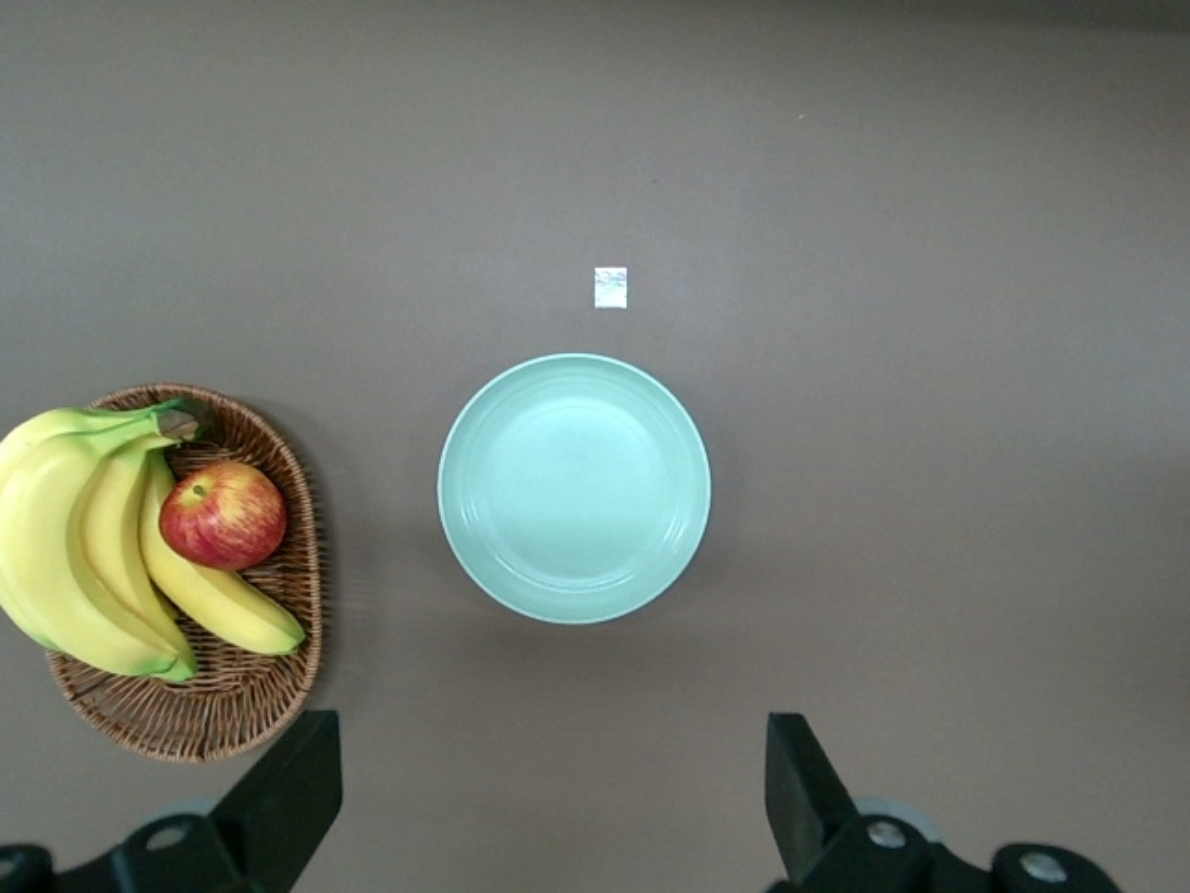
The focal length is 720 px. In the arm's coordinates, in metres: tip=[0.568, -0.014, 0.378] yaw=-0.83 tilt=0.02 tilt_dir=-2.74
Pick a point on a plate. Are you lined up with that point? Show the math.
Plate: pixel (575, 488)
Spot straight below the gripper: (591, 481)
Error right in the picture ~ -0.012 m
Error up in the picture ~ -0.004 m
Picture right, in the arm's axes = (cos(yaw), sin(yaw)) = (cos(-0.83), sin(-0.83)) = (0.675, -0.738)
Picture up, in the arm's axes = (-sin(yaw), cos(yaw)) = (0.738, 0.675)
Move = error right * picture right + error up * picture up = -0.012 * (0.675, -0.738) + (-0.004) * (0.738, 0.675) = (-0.011, 0.006) m
Target = tip + move = (0.568, -0.014) + (-0.011, 0.006) = (0.557, -0.008) m
Distance to move = sqrt((-0.011)**2 + 0.006**2) = 0.013 m
Lined up (within 0.02 m)? 0.013 < 0.02, so yes
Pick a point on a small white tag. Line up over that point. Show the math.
Small white tag: pixel (610, 287)
Spot straight below the gripper: (591, 481)
Error right in the picture ~ 0.017 m
Error up in the picture ~ 0.144 m
Picture right, in the arm's axes = (cos(yaw), sin(yaw)) = (cos(-0.83), sin(-0.83)) = (0.675, -0.738)
Picture up, in the arm's axes = (-sin(yaw), cos(yaw)) = (0.738, 0.675)
Move = error right * picture right + error up * picture up = 0.017 * (0.675, -0.738) + 0.144 * (0.738, 0.675) = (0.118, 0.085) m
Target = tip + move = (0.568, -0.014) + (0.118, 0.085) = (0.686, 0.071) m
Distance to move = sqrt(0.118**2 + 0.085**2) = 0.145 m
Already lined up (within 0.02 m)? 0.145 >= 0.02, so no
